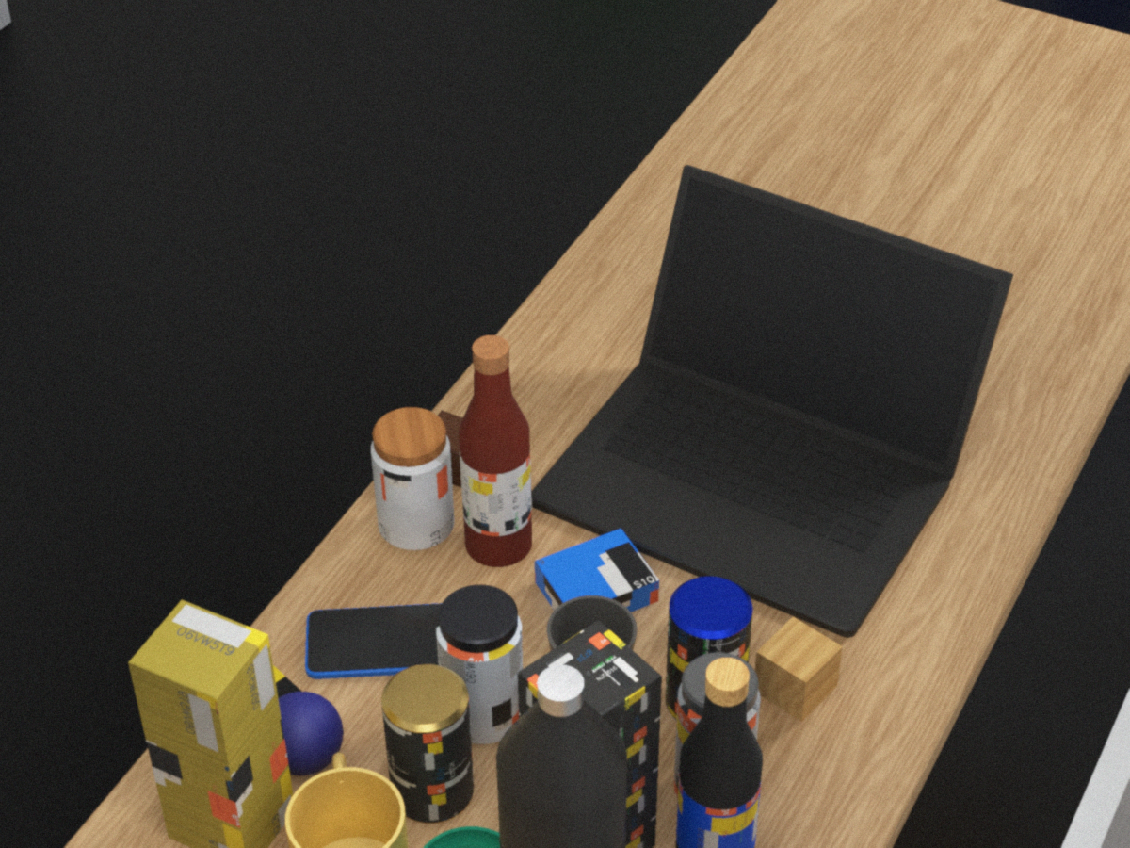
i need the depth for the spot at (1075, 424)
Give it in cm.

198 cm

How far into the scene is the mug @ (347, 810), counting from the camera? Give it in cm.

161 cm

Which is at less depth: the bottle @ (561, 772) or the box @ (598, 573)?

The bottle

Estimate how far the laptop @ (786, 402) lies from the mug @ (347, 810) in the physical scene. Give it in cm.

61 cm

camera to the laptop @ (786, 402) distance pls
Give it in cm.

197 cm

